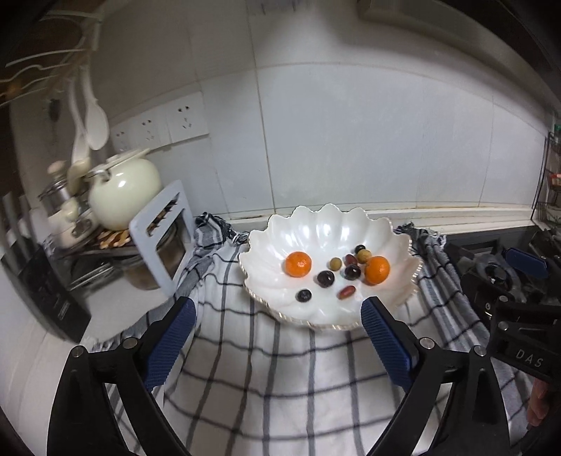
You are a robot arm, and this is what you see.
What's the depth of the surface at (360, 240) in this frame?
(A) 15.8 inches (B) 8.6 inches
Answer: (A) 15.8 inches
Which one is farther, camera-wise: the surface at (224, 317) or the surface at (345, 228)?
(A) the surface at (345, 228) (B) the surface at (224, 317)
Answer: (A) the surface at (345, 228)
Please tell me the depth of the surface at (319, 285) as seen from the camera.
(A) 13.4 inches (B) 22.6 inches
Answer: (A) 13.4 inches
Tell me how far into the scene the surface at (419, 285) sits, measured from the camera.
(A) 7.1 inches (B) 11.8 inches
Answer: (B) 11.8 inches
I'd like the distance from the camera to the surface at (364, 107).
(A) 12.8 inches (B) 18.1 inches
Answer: (A) 12.8 inches
